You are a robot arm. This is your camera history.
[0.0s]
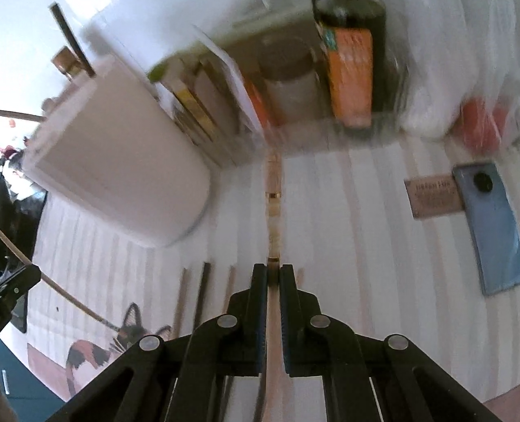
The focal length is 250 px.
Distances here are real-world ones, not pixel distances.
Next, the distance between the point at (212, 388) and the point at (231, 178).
26.2cm
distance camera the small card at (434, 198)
20.7cm
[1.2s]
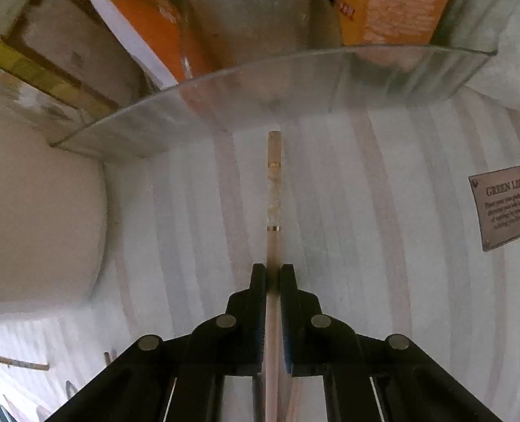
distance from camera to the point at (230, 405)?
13.8cm
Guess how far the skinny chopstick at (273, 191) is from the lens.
13.7cm
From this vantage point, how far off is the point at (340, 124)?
14.6cm
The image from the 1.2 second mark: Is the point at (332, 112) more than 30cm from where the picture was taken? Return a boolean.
false
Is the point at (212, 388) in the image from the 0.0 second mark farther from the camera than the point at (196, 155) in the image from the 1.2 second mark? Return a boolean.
false
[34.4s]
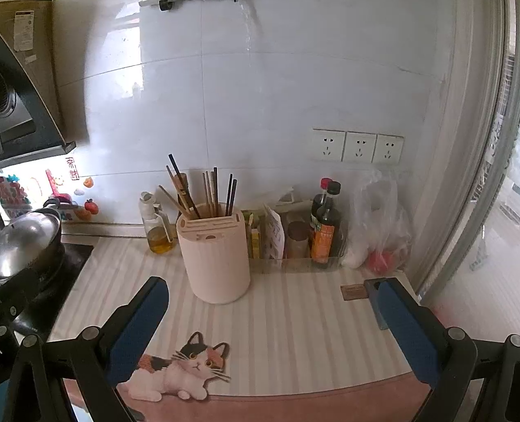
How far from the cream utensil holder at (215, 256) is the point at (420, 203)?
52.6cm
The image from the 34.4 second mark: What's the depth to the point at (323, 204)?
58.8cm
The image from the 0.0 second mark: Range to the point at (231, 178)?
29.7cm
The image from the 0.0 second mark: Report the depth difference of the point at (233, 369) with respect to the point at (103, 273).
-23.8cm
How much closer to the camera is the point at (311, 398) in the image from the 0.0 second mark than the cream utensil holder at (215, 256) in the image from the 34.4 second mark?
28.4cm
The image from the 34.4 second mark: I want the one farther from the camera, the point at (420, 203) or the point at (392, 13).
the point at (420, 203)
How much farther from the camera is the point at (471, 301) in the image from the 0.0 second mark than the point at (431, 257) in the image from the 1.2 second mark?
3.2cm
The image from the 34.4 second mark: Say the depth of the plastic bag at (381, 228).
53.8cm
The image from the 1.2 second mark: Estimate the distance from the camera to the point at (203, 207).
15.6cm
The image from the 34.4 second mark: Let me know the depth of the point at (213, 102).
51.6cm
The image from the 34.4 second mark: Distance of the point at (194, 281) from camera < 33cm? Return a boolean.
false
